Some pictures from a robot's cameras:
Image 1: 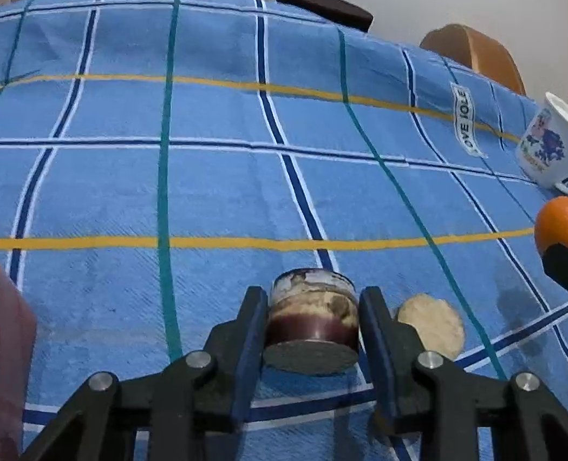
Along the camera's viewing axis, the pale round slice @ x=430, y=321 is 4.9 in out.
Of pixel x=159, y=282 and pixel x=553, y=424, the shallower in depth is pixel x=553, y=424.
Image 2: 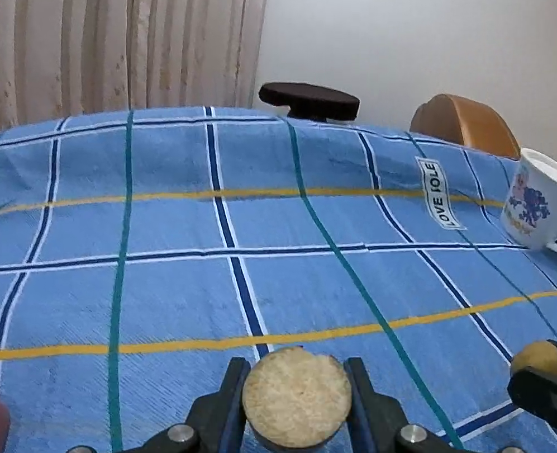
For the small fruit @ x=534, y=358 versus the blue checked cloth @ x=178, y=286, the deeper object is the blue checked cloth.
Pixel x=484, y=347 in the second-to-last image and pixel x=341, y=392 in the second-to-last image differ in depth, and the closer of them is pixel x=341, y=392 in the second-to-last image.
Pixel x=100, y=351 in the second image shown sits 6.0 in from the camera.
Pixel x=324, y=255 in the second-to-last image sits 6.6 in from the camera.
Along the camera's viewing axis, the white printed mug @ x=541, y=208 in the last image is 11.8 in out.
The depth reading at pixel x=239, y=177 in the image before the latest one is 7.5 in.
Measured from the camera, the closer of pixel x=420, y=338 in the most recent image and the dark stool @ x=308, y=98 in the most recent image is pixel x=420, y=338 in the most recent image.
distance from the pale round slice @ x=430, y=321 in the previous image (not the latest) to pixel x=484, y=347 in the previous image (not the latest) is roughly 2.5 in
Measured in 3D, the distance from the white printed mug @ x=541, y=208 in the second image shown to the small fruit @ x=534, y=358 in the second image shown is 10.8 in.
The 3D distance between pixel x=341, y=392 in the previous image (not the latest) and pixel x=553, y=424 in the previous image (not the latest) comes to 3.5 in.
